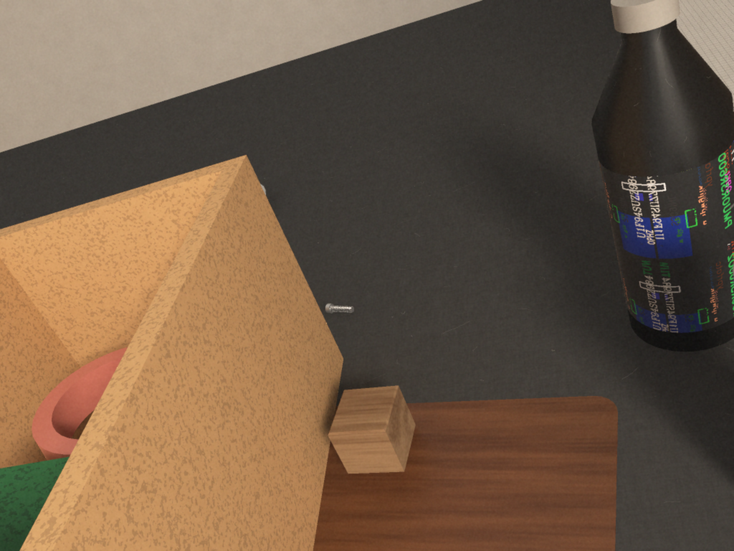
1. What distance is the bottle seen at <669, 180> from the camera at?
369 mm
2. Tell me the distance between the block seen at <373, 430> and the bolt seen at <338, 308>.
182 mm
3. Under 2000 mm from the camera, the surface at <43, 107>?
No
